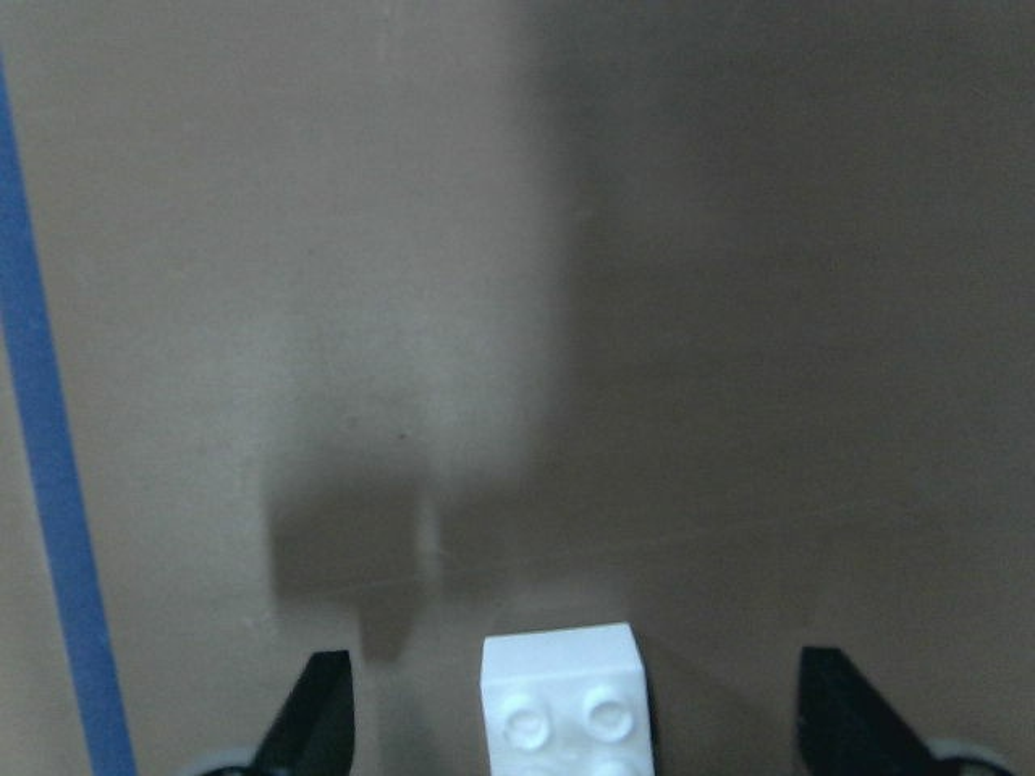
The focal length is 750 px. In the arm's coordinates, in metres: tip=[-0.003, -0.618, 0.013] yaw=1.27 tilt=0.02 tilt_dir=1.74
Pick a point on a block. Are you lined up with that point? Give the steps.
Block: pixel (566, 712)
Going straight down, the gripper lands at: (578, 654)
Gap right in the image ~ -0.004 m
Gap up in the image ~ -0.012 m
Image right, in the arm's axes = (cos(yaw), sin(yaw)) = (cos(1.27), sin(1.27)) = (0.296, 0.955)
Image up, in the arm's axes = (-sin(yaw), cos(yaw)) = (-0.955, 0.296)
Move = gap right * image right + gap up * image up = -0.004 * (0.296, 0.955) + (-0.012) * (-0.955, 0.296) = (0.010, -0.007) m
Goal = tip + move = (-0.003, -0.618) + (0.010, -0.007) = (0.007, -0.625) m
Length of the move = sqrt(0.010**2 + (-0.007)**2) = 0.012 m
Lined up (within 0.02 m)? 0.012 < 0.02, so yes
